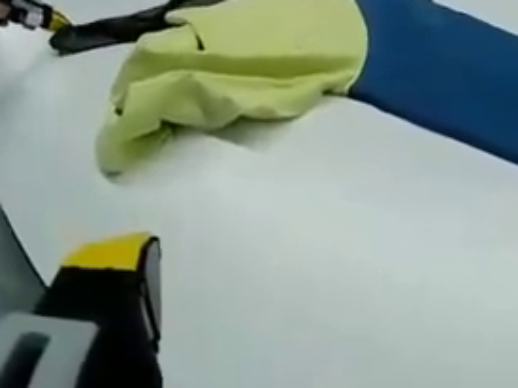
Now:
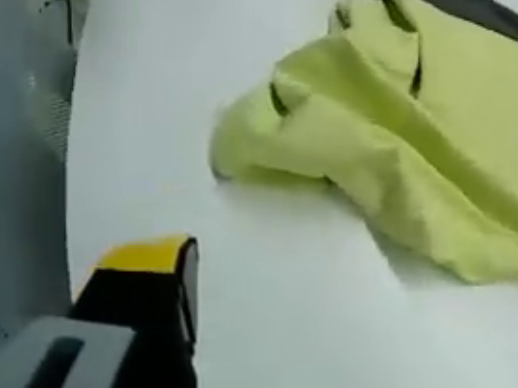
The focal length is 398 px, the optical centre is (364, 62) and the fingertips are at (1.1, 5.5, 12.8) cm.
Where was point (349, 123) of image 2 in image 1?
[155, 81]
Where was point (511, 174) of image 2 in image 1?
[289, 48]
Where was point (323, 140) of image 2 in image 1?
[145, 100]
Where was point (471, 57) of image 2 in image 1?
[236, 15]
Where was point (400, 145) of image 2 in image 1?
[193, 72]
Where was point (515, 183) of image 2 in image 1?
[294, 50]
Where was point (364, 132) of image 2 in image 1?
[165, 78]
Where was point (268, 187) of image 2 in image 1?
[141, 160]
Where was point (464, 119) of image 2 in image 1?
[243, 46]
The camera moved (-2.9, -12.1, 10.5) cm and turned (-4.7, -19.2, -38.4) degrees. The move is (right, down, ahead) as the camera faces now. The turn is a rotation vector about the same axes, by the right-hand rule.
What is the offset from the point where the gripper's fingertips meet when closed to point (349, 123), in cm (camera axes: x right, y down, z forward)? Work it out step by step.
In image 1: (155, 81)
Lens distortion: too large to triangulate
Estimated depth ≈ 22.5 cm
Right of the camera = (x − centre x) × depth ÷ focal length = (349 − 364) × 22.5 ÷ 398 = -0.8 cm
Down from the camera = (y − centre y) × depth ÷ focal length = (123 − 62) × 22.5 ÷ 398 = 3.4 cm
From the fingertips = (right, down, depth) − fingertips = (-0.8, 3.4, 22.5) − (1.1, 5.5, 12.8) = (-1.9, -2.1, 9.7) cm
Is that point where the fingertips would close? no
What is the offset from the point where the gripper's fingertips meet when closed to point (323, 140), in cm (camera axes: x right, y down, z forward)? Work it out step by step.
In image 1: (145, 100)
Lens distortion: too large to triangulate
Estimated depth ≈ 21.9 cm
Right of the camera = (x − centre x) × depth ÷ focal length = (323 − 364) × 21.9 ÷ 398 = -2.3 cm
Down from the camera = (y − centre y) × depth ÷ focal length = (140 − 62) × 21.9 ÷ 398 = 4.3 cm
From the fingertips = (right, down, depth) − fingertips = (-2.3, 4.3, 21.9) − (1.1, 5.5, 12.8) = (-3.4, -1.2, 9.1) cm
Is that point where the fingertips would close? no
